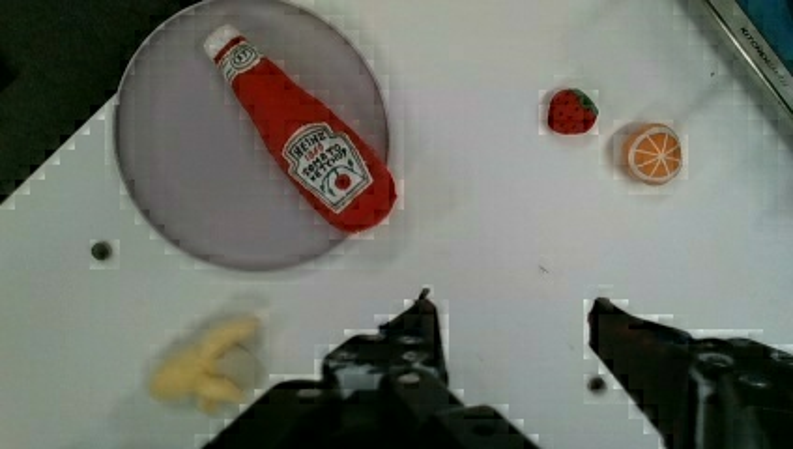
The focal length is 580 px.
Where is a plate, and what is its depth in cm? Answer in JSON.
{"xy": [176, 204], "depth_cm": 51.0}
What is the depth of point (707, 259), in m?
0.544
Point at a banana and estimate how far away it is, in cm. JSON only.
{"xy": [201, 365], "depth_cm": 51.8}
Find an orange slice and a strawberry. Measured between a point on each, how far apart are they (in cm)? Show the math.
Orange slice: pixel (648, 156), depth ≈ 53.2 cm
Strawberry: pixel (571, 111), depth ≈ 53.9 cm
Gap in the image plane ≈ 8.0 cm
Depth gap = 53.9 − 53.2 = 0.7 cm
Distance = √(gap in the image plane² + depth gap²) = √(8.0² + 0.7²) = 8.0 cm
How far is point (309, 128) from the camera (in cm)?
47.4
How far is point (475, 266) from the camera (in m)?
0.537
